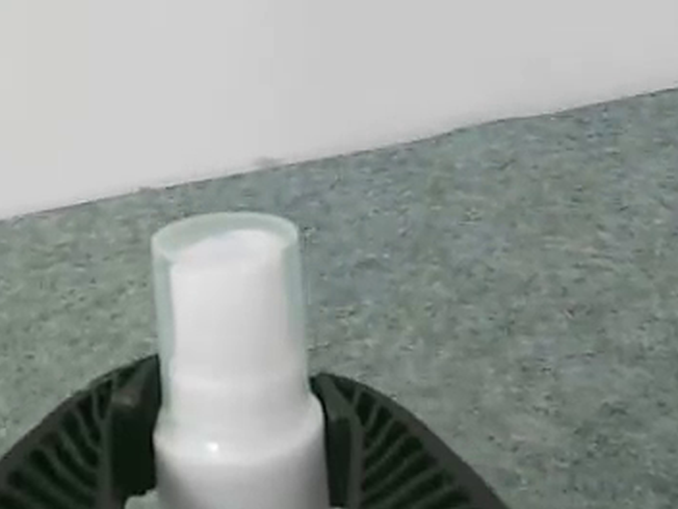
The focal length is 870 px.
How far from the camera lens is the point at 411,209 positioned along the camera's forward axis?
36.7cm

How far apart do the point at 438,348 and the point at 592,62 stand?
18.2cm

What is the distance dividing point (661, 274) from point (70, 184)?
26.4 cm

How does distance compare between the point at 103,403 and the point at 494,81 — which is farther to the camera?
the point at 494,81

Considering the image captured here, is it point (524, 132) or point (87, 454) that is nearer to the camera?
point (87, 454)

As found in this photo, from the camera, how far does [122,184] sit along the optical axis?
1.369 ft

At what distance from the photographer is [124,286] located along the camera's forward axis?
35.8 cm

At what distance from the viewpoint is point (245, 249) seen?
110mm

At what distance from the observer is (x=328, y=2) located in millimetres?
384

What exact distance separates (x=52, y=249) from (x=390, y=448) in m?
0.305

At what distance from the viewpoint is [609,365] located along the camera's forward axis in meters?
0.292

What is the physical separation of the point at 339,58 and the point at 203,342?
306 mm

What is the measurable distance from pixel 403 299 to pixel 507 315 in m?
0.038

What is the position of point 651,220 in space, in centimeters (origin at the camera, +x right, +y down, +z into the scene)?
(11.6, -1.3, 33.7)

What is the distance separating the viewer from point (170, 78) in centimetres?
39.1

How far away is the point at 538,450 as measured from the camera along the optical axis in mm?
273

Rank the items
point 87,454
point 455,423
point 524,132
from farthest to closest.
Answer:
point 524,132, point 455,423, point 87,454

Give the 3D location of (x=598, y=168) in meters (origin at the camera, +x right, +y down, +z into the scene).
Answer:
(0.106, -0.035, 0.366)

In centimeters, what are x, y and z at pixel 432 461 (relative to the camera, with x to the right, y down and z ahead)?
(1.1, 2.5, 10.8)

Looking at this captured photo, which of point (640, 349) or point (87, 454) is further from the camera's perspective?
point (640, 349)

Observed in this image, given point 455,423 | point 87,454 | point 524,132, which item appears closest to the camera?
point 87,454

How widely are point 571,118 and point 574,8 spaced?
0.171 ft

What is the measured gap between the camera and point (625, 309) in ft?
1.013
